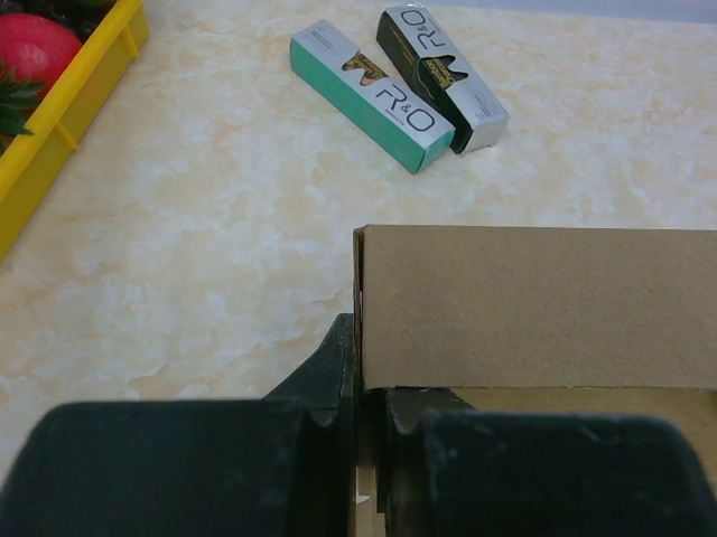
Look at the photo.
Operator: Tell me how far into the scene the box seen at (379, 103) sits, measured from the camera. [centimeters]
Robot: 41.7 cm.
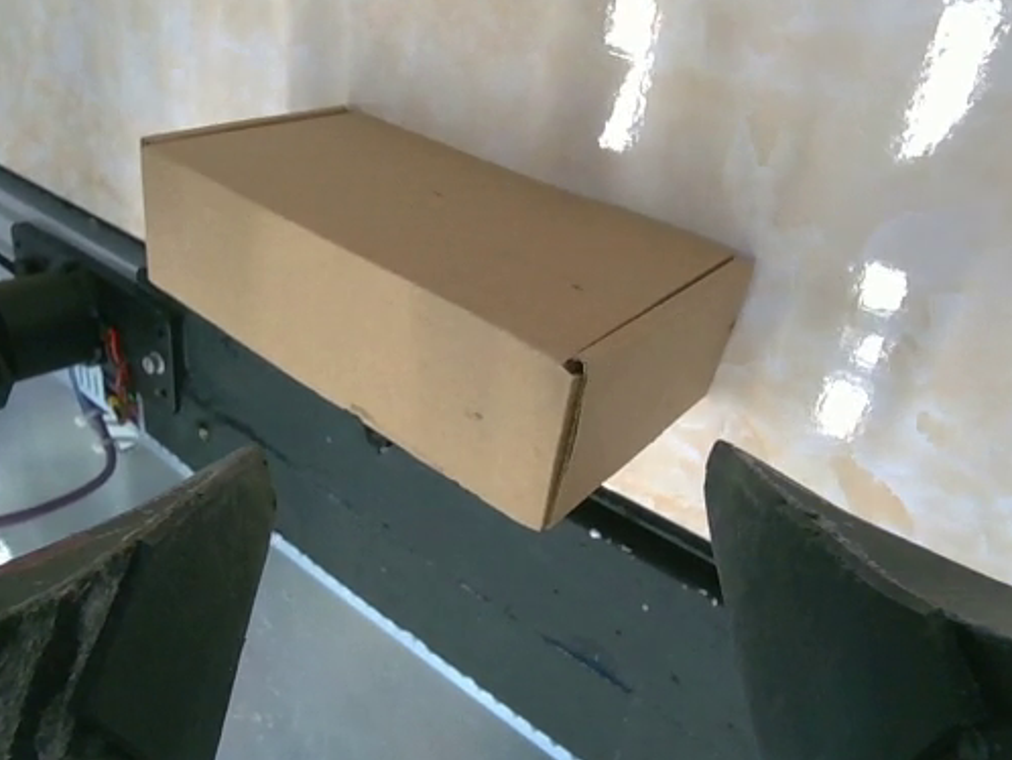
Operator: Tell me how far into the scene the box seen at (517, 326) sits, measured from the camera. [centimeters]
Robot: 19.1 cm.
